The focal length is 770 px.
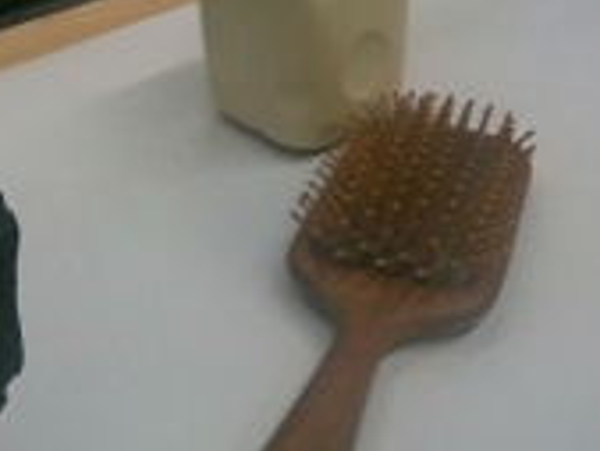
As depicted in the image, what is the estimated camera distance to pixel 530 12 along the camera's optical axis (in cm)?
51.0

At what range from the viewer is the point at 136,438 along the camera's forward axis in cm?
25.7

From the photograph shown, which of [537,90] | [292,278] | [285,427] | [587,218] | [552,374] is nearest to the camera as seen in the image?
[285,427]

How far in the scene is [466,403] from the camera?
0.264m

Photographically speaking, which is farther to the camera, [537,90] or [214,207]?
[537,90]

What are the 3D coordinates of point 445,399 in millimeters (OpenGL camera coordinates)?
(50, -59, -265)

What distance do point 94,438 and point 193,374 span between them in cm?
4.0

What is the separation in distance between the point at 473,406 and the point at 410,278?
5.1 cm

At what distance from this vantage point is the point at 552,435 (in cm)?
25.3

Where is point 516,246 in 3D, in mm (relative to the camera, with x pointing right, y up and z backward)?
(92, -9, -325)

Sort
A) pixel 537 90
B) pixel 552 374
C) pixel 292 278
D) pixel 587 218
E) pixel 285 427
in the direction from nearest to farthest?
pixel 285 427, pixel 552 374, pixel 292 278, pixel 587 218, pixel 537 90

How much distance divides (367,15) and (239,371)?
173mm

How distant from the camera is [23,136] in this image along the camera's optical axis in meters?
0.403

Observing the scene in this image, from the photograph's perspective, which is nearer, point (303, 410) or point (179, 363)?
point (303, 410)

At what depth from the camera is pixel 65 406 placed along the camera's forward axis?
0.876 feet

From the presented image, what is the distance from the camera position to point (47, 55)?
47.7 cm

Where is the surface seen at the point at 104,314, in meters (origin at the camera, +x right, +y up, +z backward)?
(-0.075, -0.034, -0.301)

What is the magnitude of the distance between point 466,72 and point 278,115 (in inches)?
5.41

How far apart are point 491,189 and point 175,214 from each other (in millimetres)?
139

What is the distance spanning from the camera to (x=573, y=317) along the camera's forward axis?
29.2 cm

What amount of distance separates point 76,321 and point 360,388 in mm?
116

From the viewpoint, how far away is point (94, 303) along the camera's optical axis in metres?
0.306

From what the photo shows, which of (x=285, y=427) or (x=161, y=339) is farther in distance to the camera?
(x=161, y=339)
